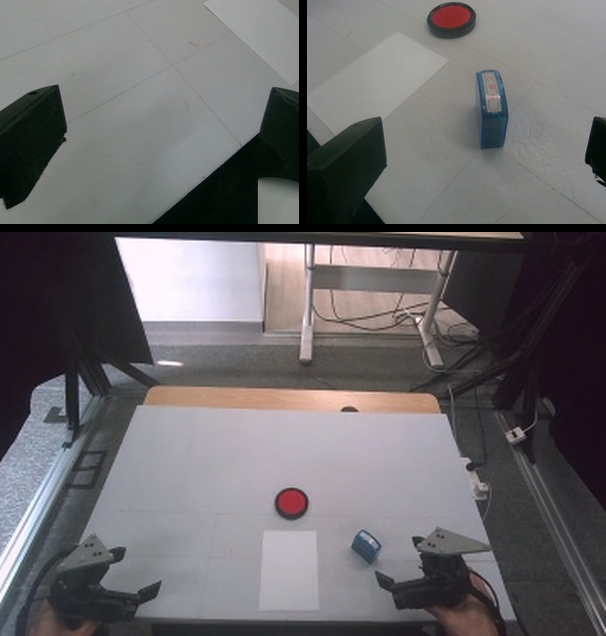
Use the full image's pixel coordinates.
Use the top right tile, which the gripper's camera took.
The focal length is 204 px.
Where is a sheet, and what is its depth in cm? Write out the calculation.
Position in the image: (376, 81)
Edge pixels: (323, 121), (428, 48)
Size in the image = sqrt((428 - 323)^2 + (121 - 48)^2) = 128 px
Physical size: about 14.9 cm
Depth = focal length * physical size / size in the image = 204 * 14.9 / 128 = 23.7 cm
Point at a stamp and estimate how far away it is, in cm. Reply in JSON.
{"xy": [492, 108], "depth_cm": 14.6}
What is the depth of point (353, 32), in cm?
30.3
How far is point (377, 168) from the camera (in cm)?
8.3
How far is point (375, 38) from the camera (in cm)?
29.1
